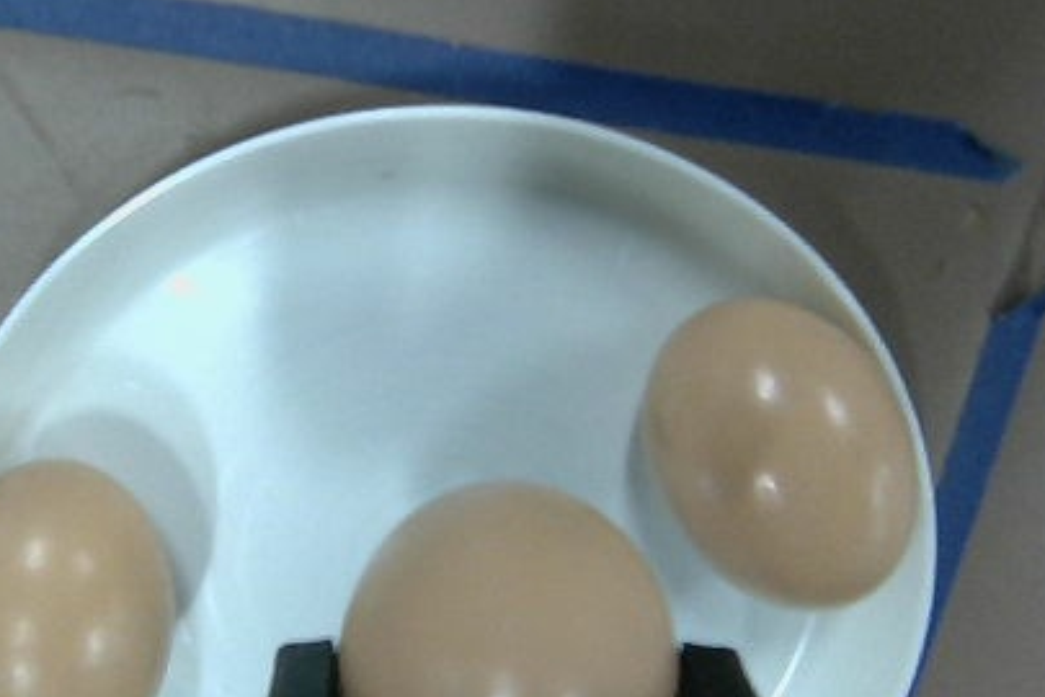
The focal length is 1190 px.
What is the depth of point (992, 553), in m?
0.24
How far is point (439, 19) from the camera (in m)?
0.21
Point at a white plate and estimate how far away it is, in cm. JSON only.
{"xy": [367, 313], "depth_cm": 21.4}
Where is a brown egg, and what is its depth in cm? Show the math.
Pixel: (512, 669)
Edge pixels: (341, 678), (677, 678)
Span in the image = 677 - 341 = 336 px
Physical span ≈ 3.9 cm
Distance from the camera = focal length * physical span / span in the image = 1190 * 3.9 / 336 = 13.8 cm
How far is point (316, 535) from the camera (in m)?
0.23
